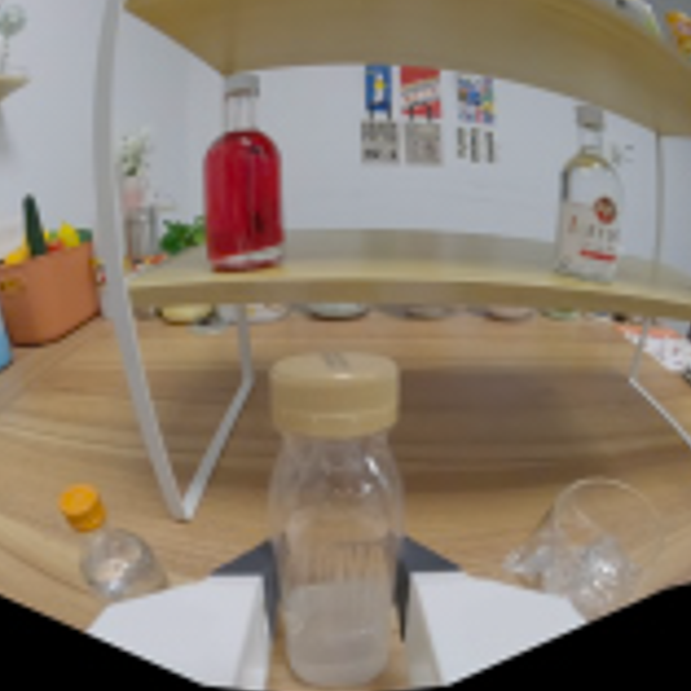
Prompt: Give a pixel on the orange pot, and its distance along the optical axis in centimetres. Don't guess: give "can't see it" if it isn't shown.
Response: 46,292, 48.1 centimetres

Prompt: Where in the image do you see the small yellow-capped bottle, and how far from the camera (in centimetres)? Don't guess: give "can't see it" if it isn't shown.
Response: 103,543, 11.9 centimetres

Prompt: At which pixel can you see the two-tier wooden shelf, and how far away, in centimetres? Don't guess: give "can't see it" if it isn't shown.
Response: 385,275, 16.0 centimetres

